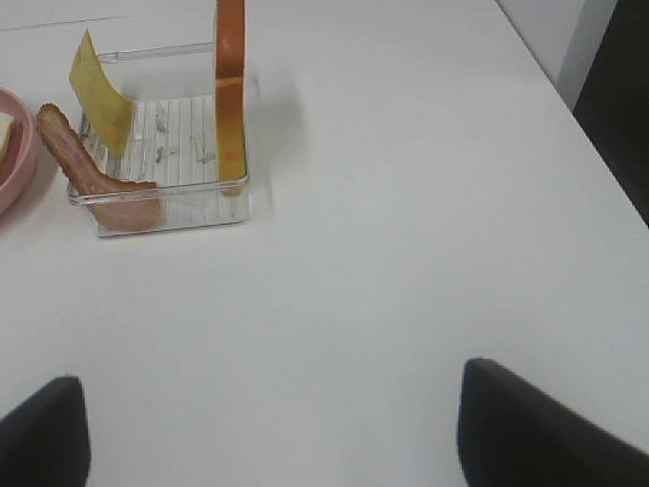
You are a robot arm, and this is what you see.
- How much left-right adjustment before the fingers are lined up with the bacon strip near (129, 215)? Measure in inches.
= 4 left
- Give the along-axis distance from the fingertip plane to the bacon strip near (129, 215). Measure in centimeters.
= 34
